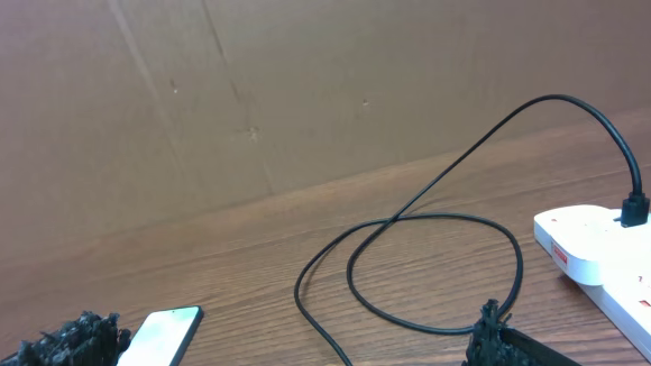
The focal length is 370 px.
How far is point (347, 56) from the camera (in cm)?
54.6
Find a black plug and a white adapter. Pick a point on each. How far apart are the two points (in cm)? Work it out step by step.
Black plug: pixel (634, 207), depth ~ 25.1 cm
White adapter: pixel (605, 253), depth ~ 25.1 cm
Gap in the image plane ~ 3.8 cm
Depth gap = 25.1 - 25.1 = 0.0 cm
Total distance = sqrt(gap in the image plane**2 + depth gap**2) = sqrt(3.8**2 + 0.0**2) = 3.8 cm
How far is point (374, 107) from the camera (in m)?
0.575
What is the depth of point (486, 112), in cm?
56.0
